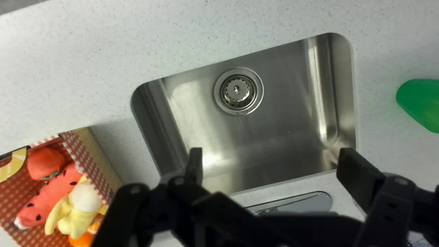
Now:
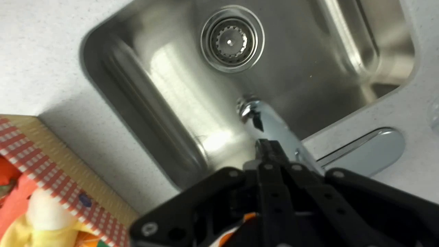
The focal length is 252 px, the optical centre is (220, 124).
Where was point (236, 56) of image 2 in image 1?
[238, 101]
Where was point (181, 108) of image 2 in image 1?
[186, 130]
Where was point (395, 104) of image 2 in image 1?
[333, 179]
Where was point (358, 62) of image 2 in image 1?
[324, 132]
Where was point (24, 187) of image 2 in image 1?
[70, 175]
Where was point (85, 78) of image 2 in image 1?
[131, 111]
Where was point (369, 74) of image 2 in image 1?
[327, 145]
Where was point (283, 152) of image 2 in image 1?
on the gripper
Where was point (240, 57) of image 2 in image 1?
[241, 103]
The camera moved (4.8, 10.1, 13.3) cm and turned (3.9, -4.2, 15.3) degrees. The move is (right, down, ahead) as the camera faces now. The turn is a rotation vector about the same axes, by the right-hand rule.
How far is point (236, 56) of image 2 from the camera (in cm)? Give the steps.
Match in image 1: (238, 101)
Lens distortion: small
Without the rotation = (238, 101) rotated by (-3.9, 4.2, -15.3) degrees = (252, 112)
Parallax in y = 112 − 56 = 56 px
Pixels from centre = 112 − 124 = -12 px
Depth = (focal length × move down − pixels from centre × move ahead) / parallax = (252 × 10.1 − (-12) × 13.3) / 56 = (2545.2 − (-159.6)) / 56 = 2704.8 / 56 = 48.3 cm
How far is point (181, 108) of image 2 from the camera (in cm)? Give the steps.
Match in image 1: (186, 130)
Lens distortion: small
Without the rotation = (186, 130) rotated by (-3.9, 4.2, -15.3) degrees = (209, 153)
Parallax in y = 153 − 108 = 45 px
Pixels from centre = 153 − 124 = 29 px
Depth = (focal length × move down − pixels from centre × move ahead) / parallax = (252 × 10.1 − 29 × 13.3) / 45 = (2545.2 − 385.7) / 45 = 2159.5 / 45 = 48.0 cm
